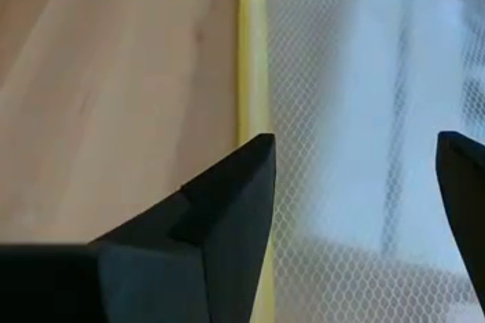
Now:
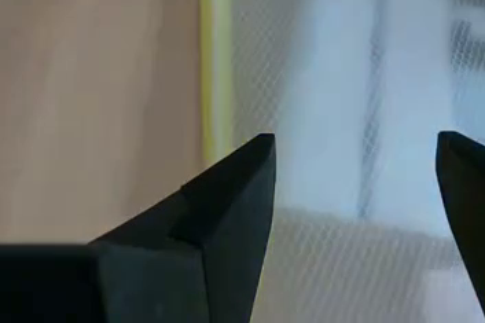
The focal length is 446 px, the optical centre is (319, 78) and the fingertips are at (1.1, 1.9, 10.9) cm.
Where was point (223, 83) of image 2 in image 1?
[258, 124]
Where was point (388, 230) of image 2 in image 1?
[409, 265]
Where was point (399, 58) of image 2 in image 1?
[419, 107]
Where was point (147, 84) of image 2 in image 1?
[185, 123]
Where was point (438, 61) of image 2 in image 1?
[454, 112]
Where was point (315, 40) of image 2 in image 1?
[343, 89]
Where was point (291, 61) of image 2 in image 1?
[322, 107]
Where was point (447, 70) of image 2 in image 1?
[461, 122]
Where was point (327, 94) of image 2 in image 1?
[354, 137]
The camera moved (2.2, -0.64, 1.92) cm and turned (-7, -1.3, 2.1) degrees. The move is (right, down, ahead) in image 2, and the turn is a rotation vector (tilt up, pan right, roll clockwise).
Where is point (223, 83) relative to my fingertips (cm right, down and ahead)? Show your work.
Same point in image 1: (258, 124)
Lens distortion: small
Without the rotation = (258, 124) rotated by (7, 1.3, -2.1) degrees = (269, 71)
Disparity in x = 269 − 223 = 46 px
Pixels from centre = 269 − 319 = -50 px
Depth = (focal length × move right − pixels from centre × move ahead) ÷ disparity = (446 × 2.2 − (-50) × 1.92) ÷ 46 = (981.2 − (-96)) ÷ 46 = 1077.2 ÷ 46 = 23.4 cm
Right of the camera = (x − centre x) × depth ÷ focal length = (223 − 319) × 23.4 ÷ 446 = -5.0 cm
Down from the camera = (y − centre y) × depth ÷ focal length = (83 − 78) × 23.4 ÷ 446 = 0.3 cm
Offset = (right, down, depth) − fingertips = (-5.0, 0.3, 23.4) − (1.1, 1.9, 10.9) = (-6.1, -1.6, 12.5) cm
Is that point where the fingertips would close? no
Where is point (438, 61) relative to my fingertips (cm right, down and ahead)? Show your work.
Same point in image 1: (454, 112)
Lens distortion: small
Without the rotation = (454, 112) rotated by (7, 1.3, -2.1) degrees = (465, 52)
Disparity in x = 465 − 438 = 27 px
Pixels from centre = 465 − 319 = 146 px
Depth = (focal length × move right − pixels from centre × move ahead) ÷ disparity = (446 × 2.2 − 146 × 1.92) ÷ 27 = (981.2 − 280.32) ÷ 27 = 700.88 ÷ 27 = 26.0 cm
Right of the camera = (x − centre x) × depth ÷ focal length = (438 − 319) × 26.0 ÷ 446 = 6.9 cm
Down from the camera = (y − centre y) × depth ÷ focal length = (61 − 78) × 26.0 ÷ 446 = -1.0 cm
Offset = (right, down, depth) − fingertips = (6.9, -1.0, 26.0) − (1.1, 1.9, 10.9) = (5.8, -2.9, 15.1) cm
Is that point where the fingertips would close? no
